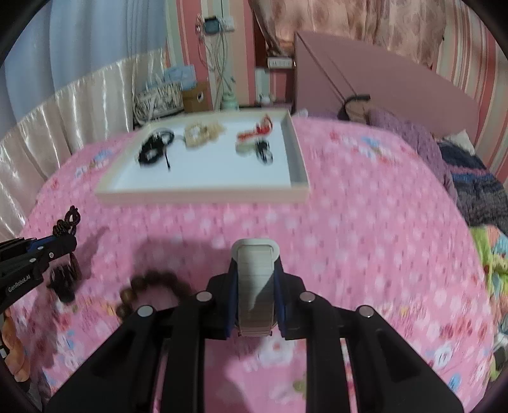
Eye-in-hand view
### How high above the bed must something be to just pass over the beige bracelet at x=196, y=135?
Its top is 0.031 metres up.

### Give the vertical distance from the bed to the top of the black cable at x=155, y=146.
Its top is 0.030 metres up.

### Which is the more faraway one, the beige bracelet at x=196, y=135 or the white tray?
The beige bracelet sits farther back.

